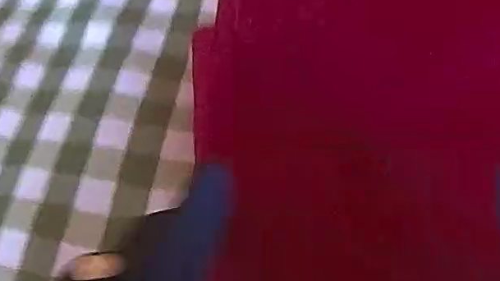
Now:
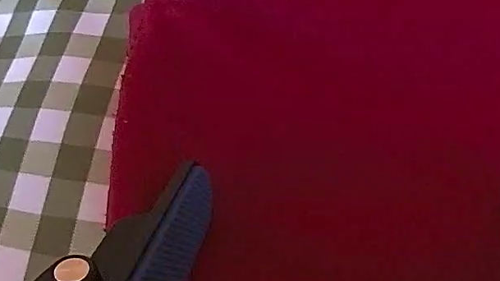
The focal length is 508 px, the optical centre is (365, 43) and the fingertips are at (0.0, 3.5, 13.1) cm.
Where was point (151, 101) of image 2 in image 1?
[220, 118]
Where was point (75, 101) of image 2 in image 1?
[137, 112]
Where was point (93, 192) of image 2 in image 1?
[158, 197]
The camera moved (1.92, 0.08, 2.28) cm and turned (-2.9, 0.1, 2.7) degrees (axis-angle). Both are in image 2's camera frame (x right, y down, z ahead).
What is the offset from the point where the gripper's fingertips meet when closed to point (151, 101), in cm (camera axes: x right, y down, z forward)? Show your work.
Same point in image 1: (220, 118)
Lens distortion: too large to triangulate
Estimated depth ≈ 14.0 cm
Right of the camera ≈ -6.3 cm
Down from the camera ≈ 1.7 cm
Offset = (right, down, depth) − fingertips = (-6.3, 1.7, 14.0) − (0.0, 3.5, 13.1) = (-6.3, -1.8, 0.9) cm
Between the fingers? no
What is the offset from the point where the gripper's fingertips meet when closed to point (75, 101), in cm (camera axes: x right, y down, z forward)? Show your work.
Same point in image 1: (137, 112)
Lens distortion: too large to triangulate
Estimated depth ≈ 17.6 cm
Right of the camera ≈ -11.4 cm
Down from the camera ≈ 2.3 cm
Offset = (right, down, depth) − fingertips = (-11.4, 2.3, 17.6) − (0.0, 3.5, 13.1) = (-11.4, -1.2, 4.5) cm
Between the fingers? no
